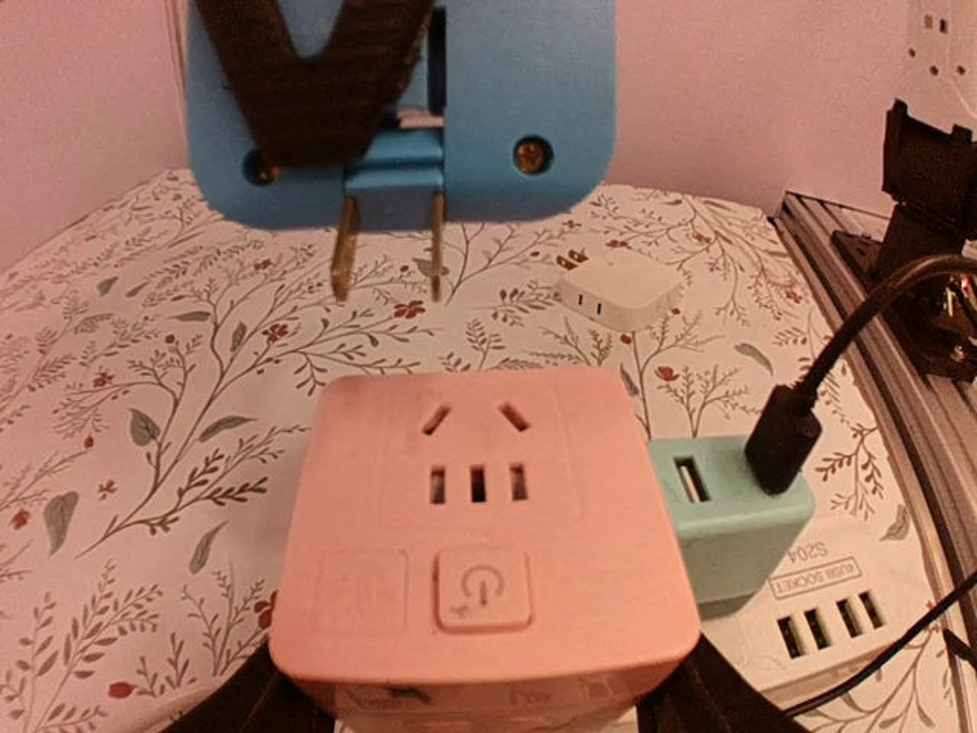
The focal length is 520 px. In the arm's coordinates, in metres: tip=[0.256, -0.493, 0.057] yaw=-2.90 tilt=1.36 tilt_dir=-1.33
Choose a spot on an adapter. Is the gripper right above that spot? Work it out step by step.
Adapter: at (486, 579)
Spot straight below the gripper: (485, 627)
Error right in the image ≈ -0.001 m
Error up in the image ≈ -0.007 m (measured parallel to the ground, though from here the point appears above the landing spot)
Image right, in the arm's axes = (cos(yaw), sin(yaw)) = (cos(-2.90), sin(-2.90)) = (-0.971, -0.239)
Image up, in the arm's axes = (-sin(yaw), cos(yaw)) = (0.239, -0.971)
Move = error right * image right + error up * image up = -0.001 * (-0.971, -0.239) + (-0.007) * (0.239, -0.971) = (-0.001, 0.007) m
New position = tip + move = (0.256, -0.493) + (-0.001, 0.007) = (0.255, -0.486) m
Length of the move = sqrt((-0.001)^2 + 0.007^2) = 0.007 m
Lined up (within 0.02 m)? 0.007 < 0.02, so yes
